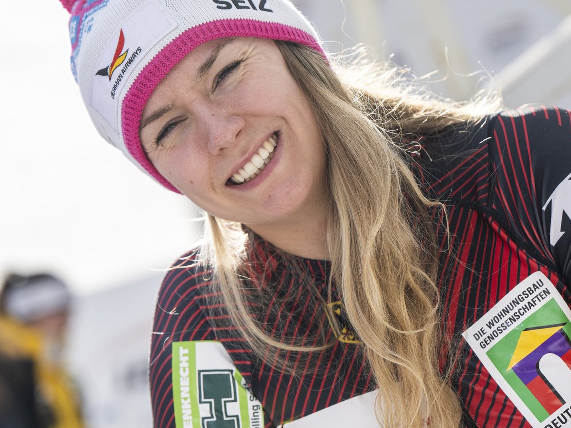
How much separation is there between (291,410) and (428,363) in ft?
0.89

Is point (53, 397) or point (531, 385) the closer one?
point (531, 385)

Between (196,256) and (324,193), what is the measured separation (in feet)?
1.19

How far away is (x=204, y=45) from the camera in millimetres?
1312

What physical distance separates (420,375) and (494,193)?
31 cm

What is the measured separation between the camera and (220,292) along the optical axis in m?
1.44

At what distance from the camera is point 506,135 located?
1225 millimetres

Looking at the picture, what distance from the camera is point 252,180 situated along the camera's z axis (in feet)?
4.19

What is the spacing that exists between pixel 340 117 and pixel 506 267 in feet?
1.20

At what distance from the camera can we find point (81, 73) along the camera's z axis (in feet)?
4.76

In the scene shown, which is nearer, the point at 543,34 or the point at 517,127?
the point at 517,127

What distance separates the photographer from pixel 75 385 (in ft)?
12.9

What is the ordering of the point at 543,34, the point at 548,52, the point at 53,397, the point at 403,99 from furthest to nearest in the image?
the point at 543,34 > the point at 53,397 > the point at 548,52 > the point at 403,99

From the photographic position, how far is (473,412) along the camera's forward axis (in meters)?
1.22

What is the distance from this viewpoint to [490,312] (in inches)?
48.0

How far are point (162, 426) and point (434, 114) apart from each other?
2.49 feet

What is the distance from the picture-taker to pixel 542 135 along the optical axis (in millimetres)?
1182

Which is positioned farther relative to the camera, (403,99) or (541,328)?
(403,99)

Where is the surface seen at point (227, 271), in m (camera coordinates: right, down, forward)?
(-0.11, 0.11, 1.45)

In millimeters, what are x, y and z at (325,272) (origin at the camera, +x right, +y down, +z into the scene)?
(74, 106, 1388)

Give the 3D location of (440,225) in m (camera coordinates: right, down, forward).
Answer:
(0.26, 0.02, 1.28)

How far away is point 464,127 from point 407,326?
1.19 ft

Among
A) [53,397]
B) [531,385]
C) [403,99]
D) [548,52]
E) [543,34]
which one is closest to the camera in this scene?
[531,385]
